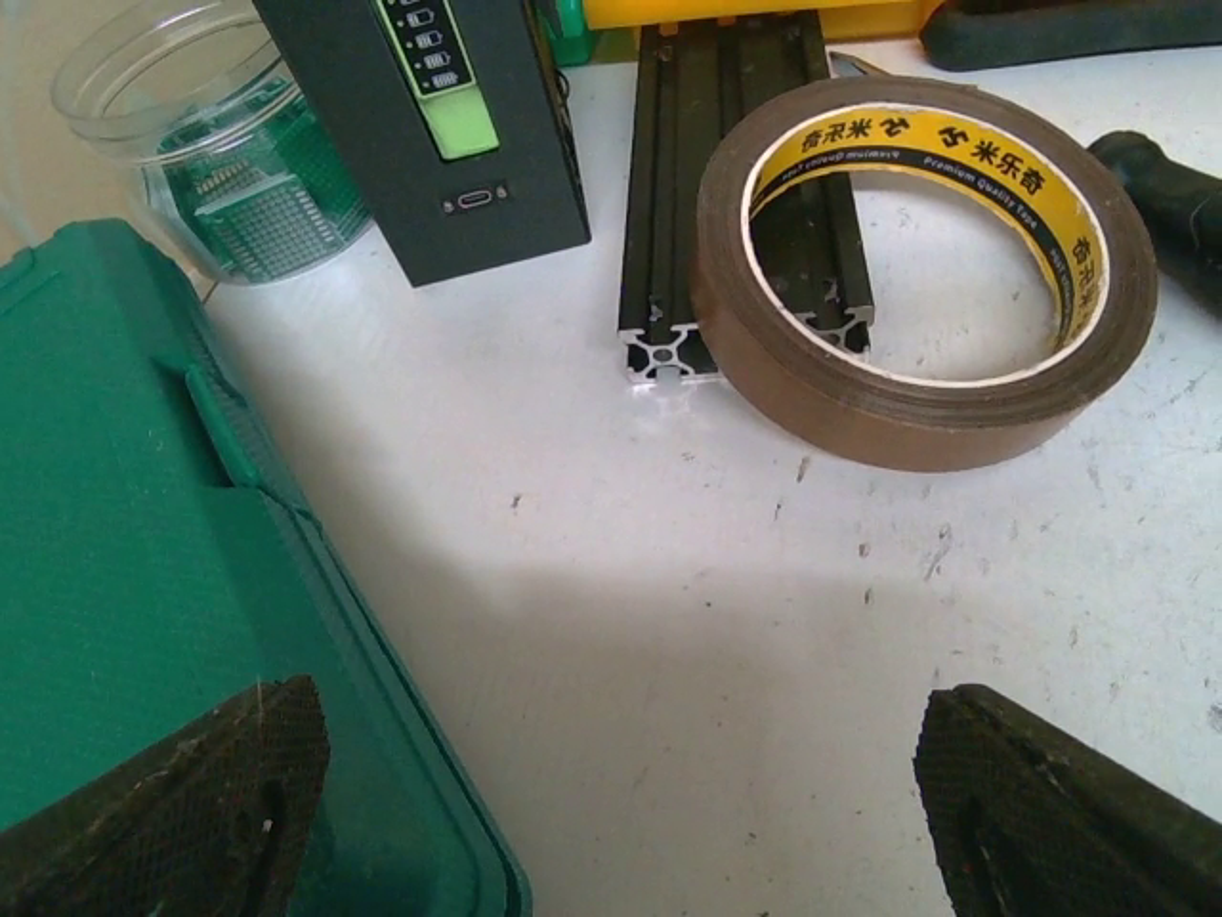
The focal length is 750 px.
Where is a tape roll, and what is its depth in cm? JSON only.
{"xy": [965, 138], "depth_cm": 17.8}
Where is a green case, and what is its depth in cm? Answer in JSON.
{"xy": [172, 574], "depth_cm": 12.6}
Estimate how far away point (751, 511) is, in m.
0.164
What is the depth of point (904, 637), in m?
0.143
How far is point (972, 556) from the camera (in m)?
0.149
